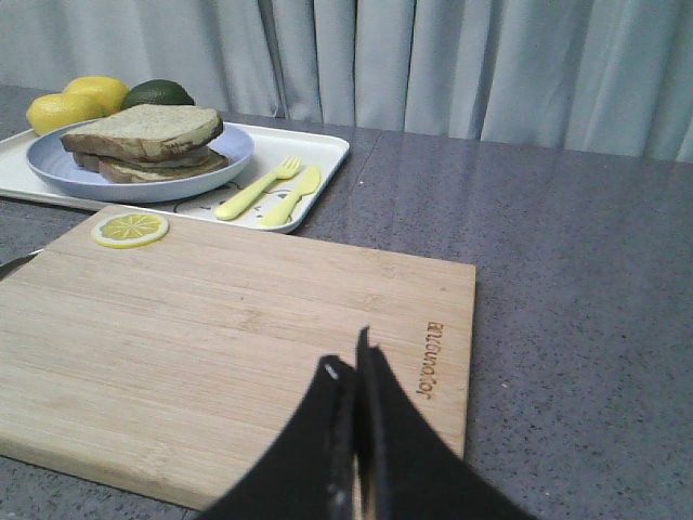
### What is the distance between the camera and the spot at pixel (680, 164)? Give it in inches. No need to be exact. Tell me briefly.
I'd estimate 28 inches.

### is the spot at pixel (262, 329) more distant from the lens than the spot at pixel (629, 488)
Yes

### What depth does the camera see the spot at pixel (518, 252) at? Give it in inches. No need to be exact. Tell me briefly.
Depth: 19 inches.

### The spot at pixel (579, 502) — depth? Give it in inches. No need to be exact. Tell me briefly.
It's roughly 11 inches from the lens.

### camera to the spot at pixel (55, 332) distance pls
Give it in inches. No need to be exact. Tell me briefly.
About 13 inches.

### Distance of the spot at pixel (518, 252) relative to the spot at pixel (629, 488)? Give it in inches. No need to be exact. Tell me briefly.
approx 9 inches

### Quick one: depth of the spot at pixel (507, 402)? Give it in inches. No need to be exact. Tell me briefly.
It's about 13 inches away.

